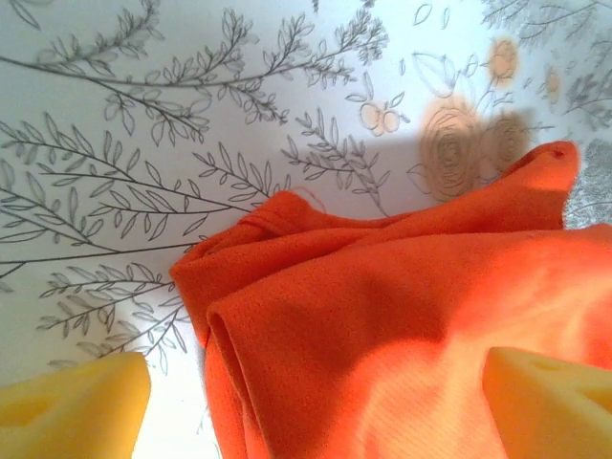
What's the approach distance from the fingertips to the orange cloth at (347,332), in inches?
0.3 inches
